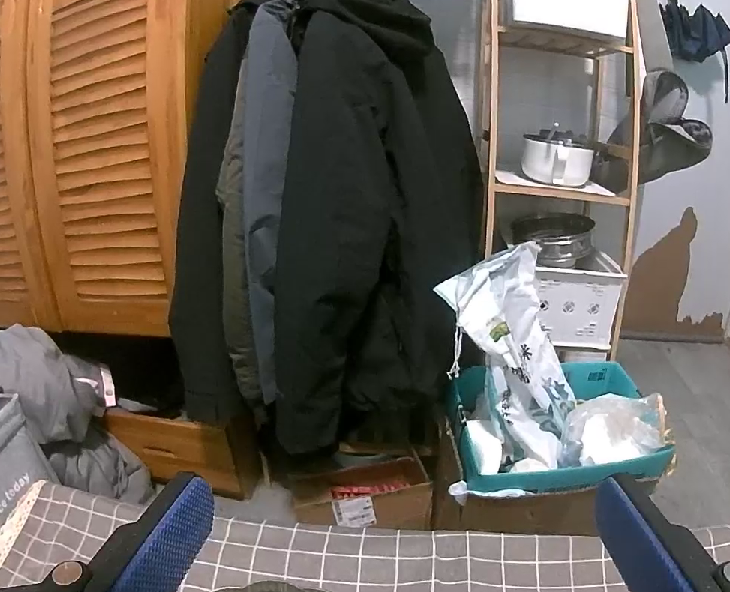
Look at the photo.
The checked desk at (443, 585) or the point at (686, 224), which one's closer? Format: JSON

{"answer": "checked desk at (443, 585)"}

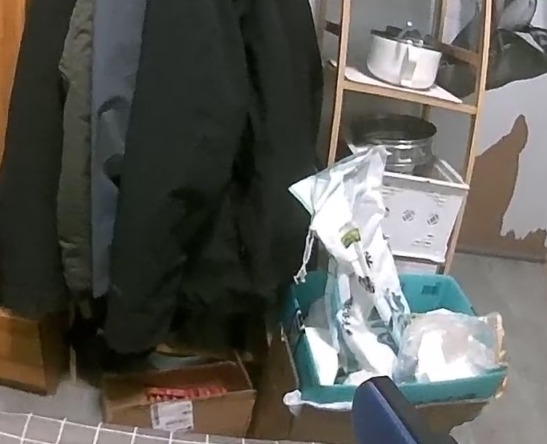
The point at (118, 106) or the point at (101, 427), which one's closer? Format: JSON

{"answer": "point at (101, 427)"}

